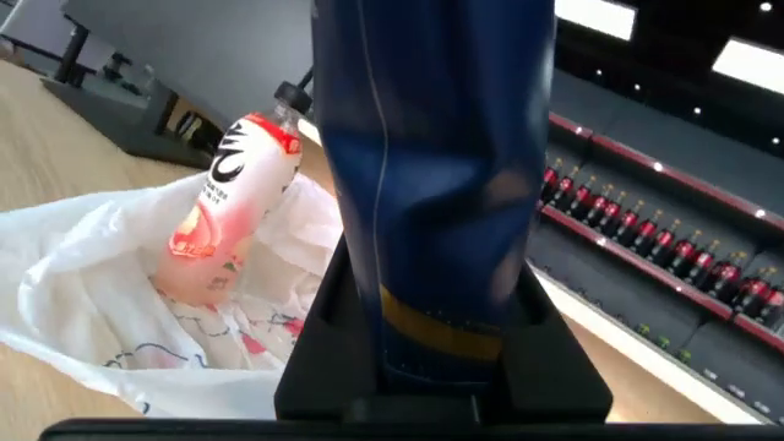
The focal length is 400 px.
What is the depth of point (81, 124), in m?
0.611
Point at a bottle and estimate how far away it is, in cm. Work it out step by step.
Pixel: (260, 151)
Endpoints: (206, 182), (264, 213)
Size in the image = √((264 - 206)² + (213 - 182)²) = 66 px
True size ≈ 5.5 cm
Depth = focal length × true size / size in the image = 400 × 5.5 / 66 = 33.3 cm
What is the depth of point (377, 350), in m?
0.070
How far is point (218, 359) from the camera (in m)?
0.305
